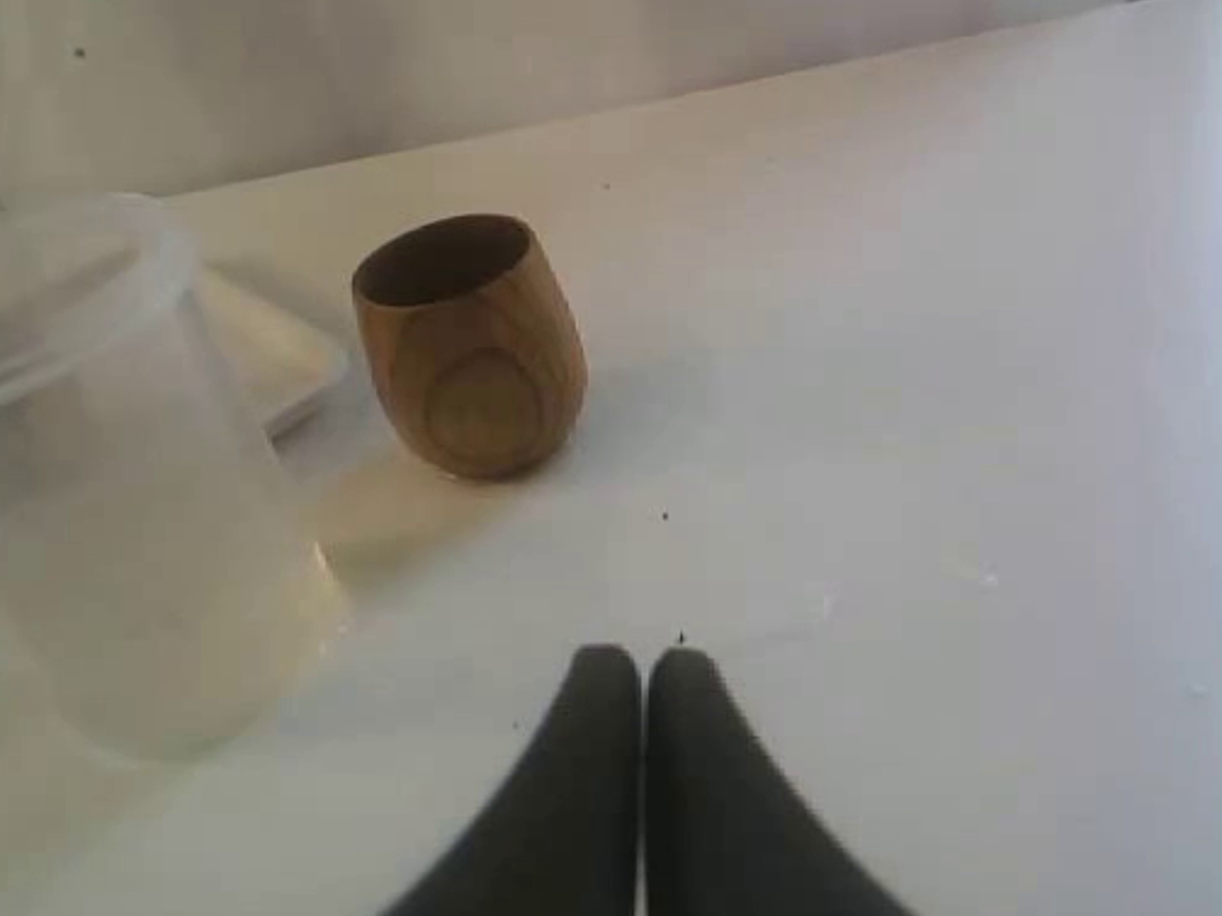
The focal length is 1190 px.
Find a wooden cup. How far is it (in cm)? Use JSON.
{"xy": [470, 338], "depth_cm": 42.3}
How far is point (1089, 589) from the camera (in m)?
0.354
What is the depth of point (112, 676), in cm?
36.7
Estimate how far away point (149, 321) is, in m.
0.331
